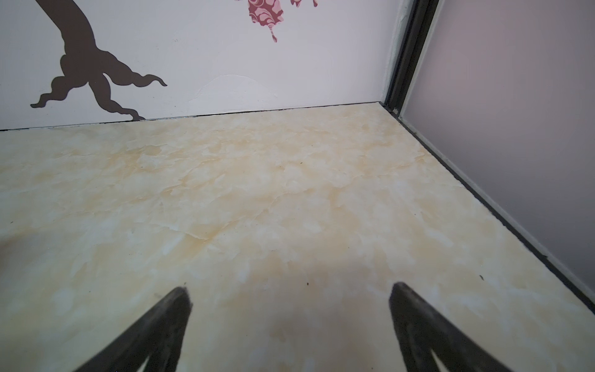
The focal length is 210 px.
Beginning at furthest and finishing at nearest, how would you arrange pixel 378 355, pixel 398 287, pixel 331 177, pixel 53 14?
pixel 53 14, pixel 331 177, pixel 378 355, pixel 398 287

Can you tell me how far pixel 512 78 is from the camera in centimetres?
26.7

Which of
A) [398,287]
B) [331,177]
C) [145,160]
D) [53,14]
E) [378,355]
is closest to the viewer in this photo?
[398,287]

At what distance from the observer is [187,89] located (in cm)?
42.8

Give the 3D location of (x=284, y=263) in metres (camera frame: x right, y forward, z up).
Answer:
(-0.004, 0.200, -0.078)

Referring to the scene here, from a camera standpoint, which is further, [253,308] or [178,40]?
[178,40]

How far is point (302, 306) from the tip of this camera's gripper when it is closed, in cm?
9.5

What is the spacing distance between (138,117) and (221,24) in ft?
0.82

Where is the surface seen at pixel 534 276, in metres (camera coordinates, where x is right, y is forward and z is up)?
(0.221, 0.188, -0.084)

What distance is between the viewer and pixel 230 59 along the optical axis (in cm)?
41.2

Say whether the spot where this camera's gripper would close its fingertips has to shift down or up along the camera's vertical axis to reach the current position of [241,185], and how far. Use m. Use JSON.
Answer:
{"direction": "up", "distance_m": 0.039}

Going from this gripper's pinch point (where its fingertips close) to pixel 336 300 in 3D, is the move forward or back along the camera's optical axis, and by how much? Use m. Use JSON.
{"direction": "forward", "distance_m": 0.082}

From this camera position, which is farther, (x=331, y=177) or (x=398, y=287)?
(x=331, y=177)

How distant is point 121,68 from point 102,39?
47mm

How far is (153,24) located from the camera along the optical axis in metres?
0.37

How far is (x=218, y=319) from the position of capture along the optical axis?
6.58 inches

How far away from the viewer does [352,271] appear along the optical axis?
0.635ft

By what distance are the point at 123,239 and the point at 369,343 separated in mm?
250

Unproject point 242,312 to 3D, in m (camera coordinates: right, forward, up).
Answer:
(-0.038, 0.171, -0.105)

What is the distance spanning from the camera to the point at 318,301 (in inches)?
6.90

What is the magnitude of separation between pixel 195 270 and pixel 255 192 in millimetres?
104

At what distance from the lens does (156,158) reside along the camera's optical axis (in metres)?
0.32

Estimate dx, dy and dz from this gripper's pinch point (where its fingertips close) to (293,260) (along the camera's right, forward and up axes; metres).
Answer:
(0.006, 0.107, -0.025)

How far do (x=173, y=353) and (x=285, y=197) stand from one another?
0.19m

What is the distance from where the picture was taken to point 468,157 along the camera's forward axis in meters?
0.33

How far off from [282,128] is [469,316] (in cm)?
32.3

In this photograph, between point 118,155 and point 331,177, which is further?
point 118,155
